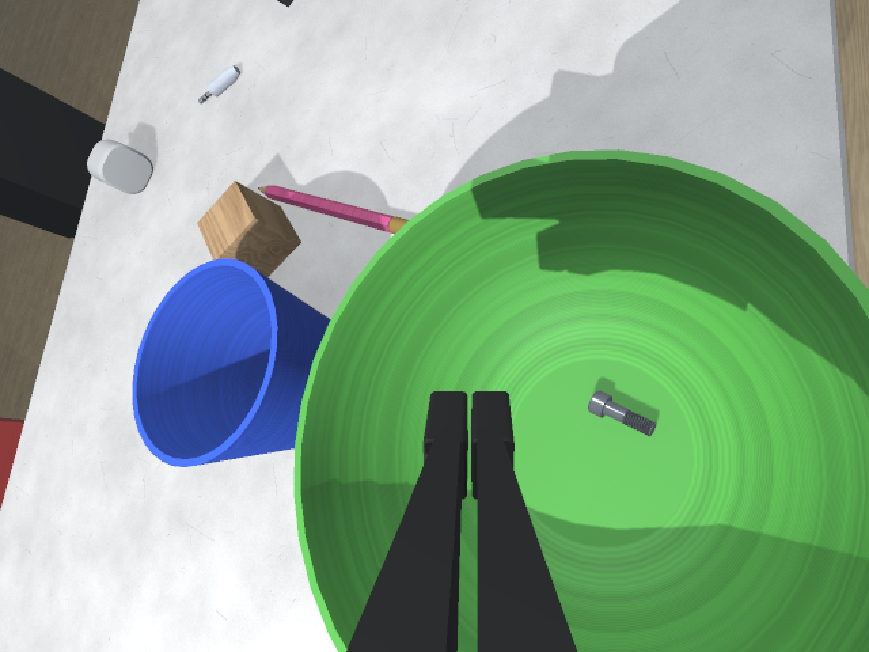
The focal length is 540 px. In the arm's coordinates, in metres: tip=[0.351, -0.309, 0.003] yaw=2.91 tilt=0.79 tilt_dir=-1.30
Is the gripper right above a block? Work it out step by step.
Block: at (249, 230)
Going straight down, the gripper lands at: (577, 439)
Gap right in the picture ≈ -0.167 m
Gap up in the picture ≈ 0.116 m
Picture right, in the arm's axes = (cos(yaw), sin(yaw)) = (cos(2.91), sin(2.91)) = (-0.973, 0.230)
Picture up, in the arm's axes = (-sin(yaw), cos(yaw)) = (-0.230, -0.973)
Move = gap right * picture right + gap up * picture up = -0.167 * (-0.973, 0.230) + 0.116 * (-0.230, -0.973) = (0.136, -0.151) m
Target = tip + move = (0.351, -0.309) + (0.136, -0.151) = (0.487, -0.460) m
Length of the move = sqrt(0.136^2 + (-0.151)^2) = 0.203 m
Lined up (within 0.02 m)? 0.203 >= 0.02, so no
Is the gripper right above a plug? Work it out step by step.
Plug: at (220, 83)
Going straight down, the gripper lands at: (577, 439)
Gap right in the picture ≈ -0.245 m
Gap up in the picture ≈ 0.259 m
Picture right, in the arm's axes = (cos(yaw), sin(yaw)) = (cos(2.91), sin(2.91)) = (-0.973, 0.230)
Picture up, in the arm's axes = (-sin(yaw), cos(yaw)) = (-0.230, -0.973)
Move = gap right * picture right + gap up * picture up = -0.245 * (-0.973, 0.230) + 0.259 * (-0.230, -0.973) = (0.179, -0.308) m
Target = tip + move = (0.351, -0.309) + (0.179, -0.308) = (0.530, -0.617) m
Length of the move = sqrt(0.179^2 + (-0.308)^2) = 0.356 m
Lined up (within 0.02 m)? 0.356 >= 0.02, so no
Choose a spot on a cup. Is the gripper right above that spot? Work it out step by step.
Cup: at (224, 367)
Going straight down, the gripper lands at: (577, 439)
Gap right in the picture ≈ -0.165 m
Gap up in the picture ≈ 0.039 m
Picture right, in the arm's axes = (cos(yaw), sin(yaw)) = (cos(2.91), sin(2.91)) = (-0.973, 0.230)
Picture up, in the arm's axes = (-sin(yaw), cos(yaw)) = (-0.230, -0.973)
Move = gap right * picture right + gap up * picture up = -0.165 * (-0.973, 0.230) + 0.039 * (-0.230, -0.973) = (0.152, -0.076) m
Target = tip + move = (0.351, -0.309) + (0.152, -0.076) = (0.503, -0.385) m
Length of the move = sqrt(0.152^2 + (-0.076)^2) = 0.170 m
Lined up (within 0.02 m)? 0.170 >= 0.02, so no
